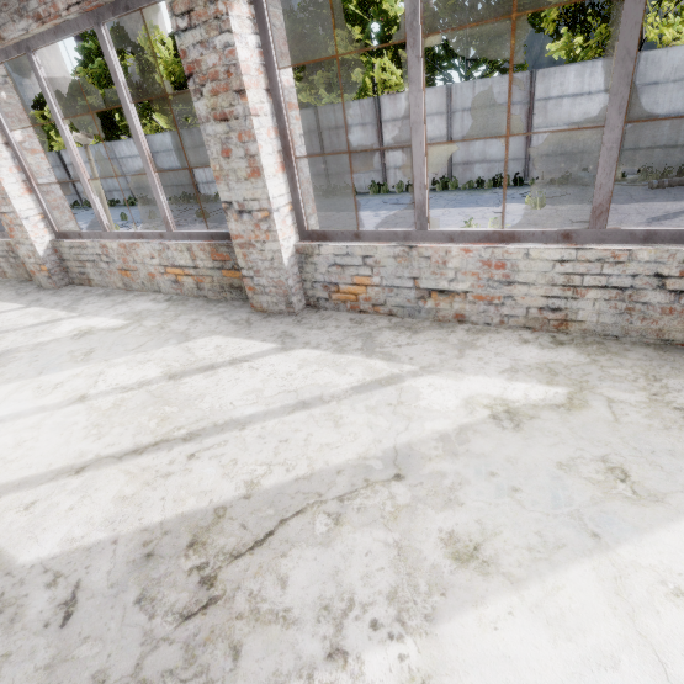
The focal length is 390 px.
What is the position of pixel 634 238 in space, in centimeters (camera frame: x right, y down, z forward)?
(203, -72, 265)

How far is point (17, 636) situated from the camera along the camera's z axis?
66.4 inches

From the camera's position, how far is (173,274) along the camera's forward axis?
511cm

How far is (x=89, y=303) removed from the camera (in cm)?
548

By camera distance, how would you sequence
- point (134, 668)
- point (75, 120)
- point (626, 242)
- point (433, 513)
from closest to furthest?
point (134, 668)
point (433, 513)
point (626, 242)
point (75, 120)

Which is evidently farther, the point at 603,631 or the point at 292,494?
the point at 292,494

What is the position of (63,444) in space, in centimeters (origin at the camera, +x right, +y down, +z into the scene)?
(-191, 70, 280)

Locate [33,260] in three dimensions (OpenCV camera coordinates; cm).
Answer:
(-466, -123, 624)

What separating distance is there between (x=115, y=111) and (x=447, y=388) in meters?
31.3

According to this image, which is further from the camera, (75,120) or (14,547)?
(75,120)

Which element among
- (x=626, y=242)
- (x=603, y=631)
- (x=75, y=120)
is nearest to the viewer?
(x=603, y=631)

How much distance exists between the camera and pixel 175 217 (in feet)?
63.0

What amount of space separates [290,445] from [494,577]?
1319 mm

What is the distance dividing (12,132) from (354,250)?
529 cm

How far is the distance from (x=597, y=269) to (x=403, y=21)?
20.6 meters

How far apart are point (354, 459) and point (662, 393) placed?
1.93 m

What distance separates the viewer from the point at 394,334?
348cm

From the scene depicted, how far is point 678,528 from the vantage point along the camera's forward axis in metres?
1.61

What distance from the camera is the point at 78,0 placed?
381 cm

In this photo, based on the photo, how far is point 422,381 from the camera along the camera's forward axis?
9.22 feet

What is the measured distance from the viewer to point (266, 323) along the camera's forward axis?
13.4 ft

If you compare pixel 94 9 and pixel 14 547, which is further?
pixel 94 9

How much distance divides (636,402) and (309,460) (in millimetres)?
1992
